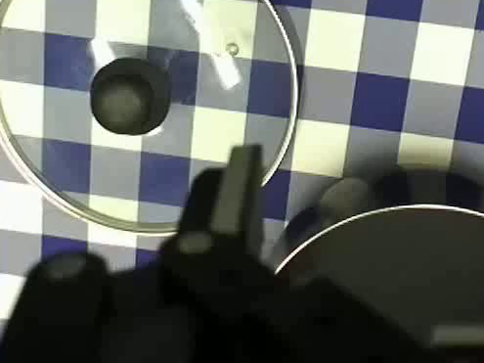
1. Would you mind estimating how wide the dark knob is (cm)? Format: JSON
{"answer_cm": 5.5}
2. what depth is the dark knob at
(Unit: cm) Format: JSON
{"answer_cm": 50.5}
